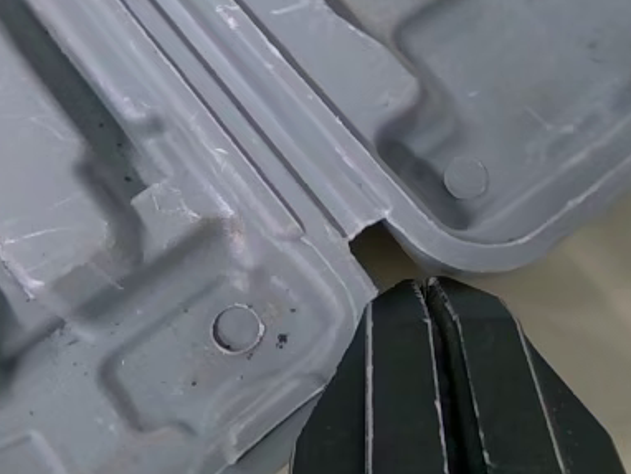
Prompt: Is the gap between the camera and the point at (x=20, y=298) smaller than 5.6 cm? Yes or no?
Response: No

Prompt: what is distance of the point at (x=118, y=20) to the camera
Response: 11.1 cm

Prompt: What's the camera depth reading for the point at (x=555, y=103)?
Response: 10.8 cm

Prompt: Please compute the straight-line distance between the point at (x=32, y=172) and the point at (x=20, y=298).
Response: 2.0 cm

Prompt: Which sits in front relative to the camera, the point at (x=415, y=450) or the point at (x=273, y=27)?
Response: The point at (x=415, y=450)

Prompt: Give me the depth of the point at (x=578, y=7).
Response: 11.5 cm

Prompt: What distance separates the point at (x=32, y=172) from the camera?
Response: 10.4 cm

